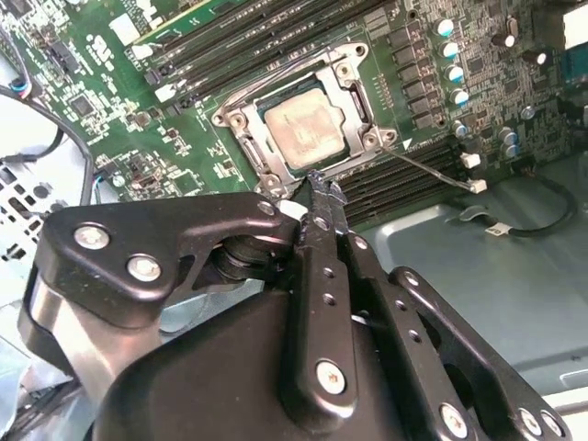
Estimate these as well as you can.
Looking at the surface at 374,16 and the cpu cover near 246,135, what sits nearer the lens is the surface at 374,16.
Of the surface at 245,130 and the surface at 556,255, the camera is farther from the surface at 245,130.
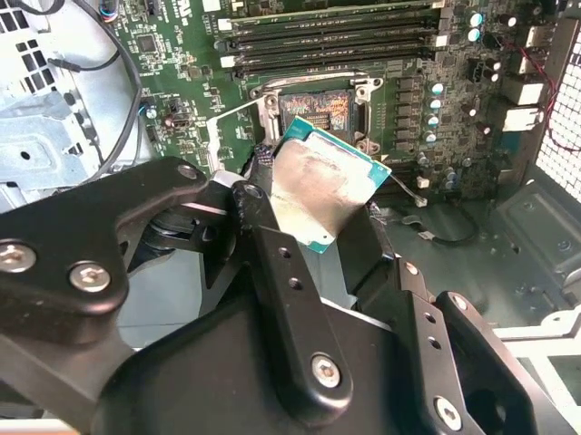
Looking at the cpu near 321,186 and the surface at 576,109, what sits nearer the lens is the cpu near 321,186.
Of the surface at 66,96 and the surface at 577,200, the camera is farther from the surface at 66,96.
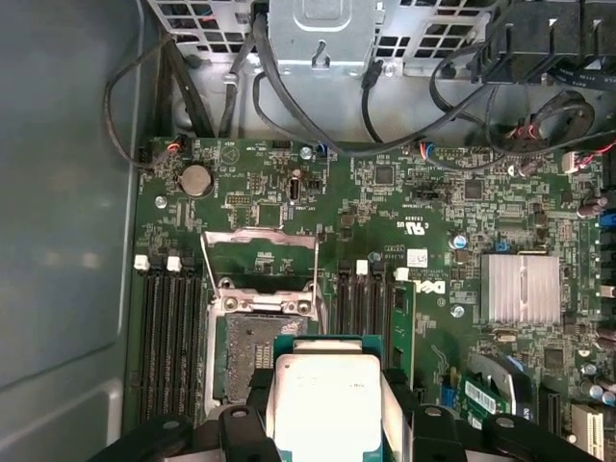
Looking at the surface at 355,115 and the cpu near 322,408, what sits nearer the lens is the cpu near 322,408.
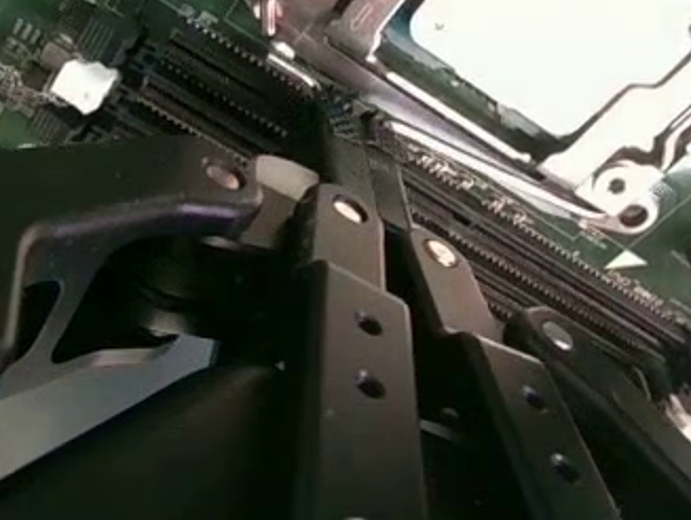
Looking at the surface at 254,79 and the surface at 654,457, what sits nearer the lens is the surface at 654,457.
